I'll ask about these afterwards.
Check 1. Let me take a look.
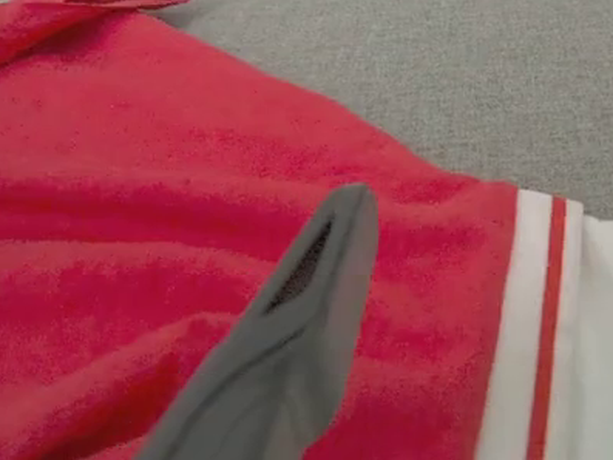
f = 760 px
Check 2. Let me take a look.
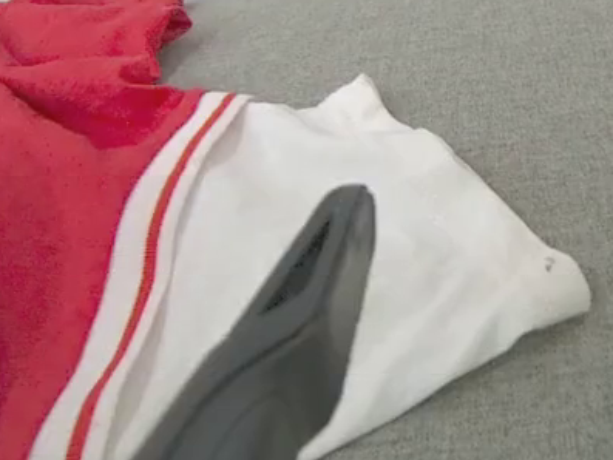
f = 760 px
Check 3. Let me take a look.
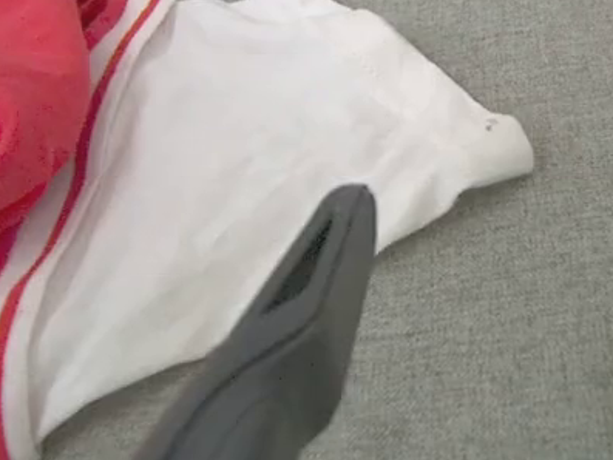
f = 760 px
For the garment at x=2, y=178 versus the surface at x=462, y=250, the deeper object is the garment at x=2, y=178.
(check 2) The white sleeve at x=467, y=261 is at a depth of 203 mm.
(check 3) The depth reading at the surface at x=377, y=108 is 202 mm.
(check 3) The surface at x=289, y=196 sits 194 mm from the camera.
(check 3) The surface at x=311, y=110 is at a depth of 212 mm.
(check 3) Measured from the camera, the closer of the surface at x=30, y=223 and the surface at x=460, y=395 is the surface at x=460, y=395.
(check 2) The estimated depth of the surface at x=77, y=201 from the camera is 261 mm.
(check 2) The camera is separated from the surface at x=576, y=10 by 292 mm.
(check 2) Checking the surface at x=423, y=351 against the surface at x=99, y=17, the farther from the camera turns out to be the surface at x=99, y=17.
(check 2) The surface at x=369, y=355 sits 197 mm from the camera.
